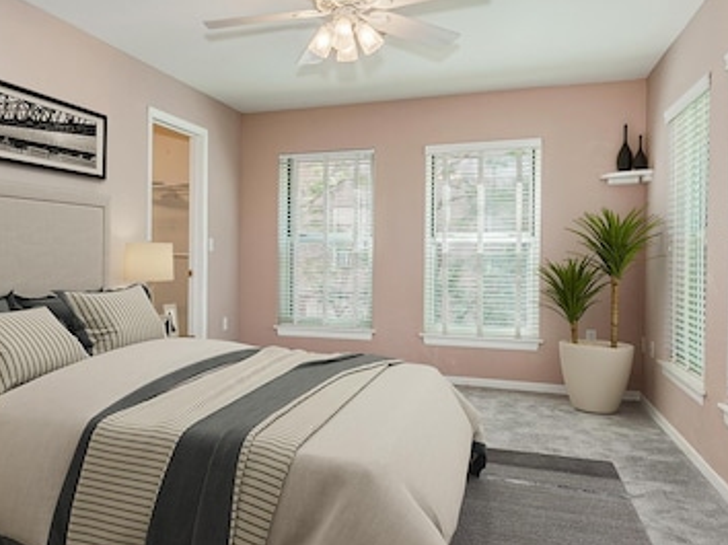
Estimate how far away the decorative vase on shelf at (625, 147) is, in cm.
494.1
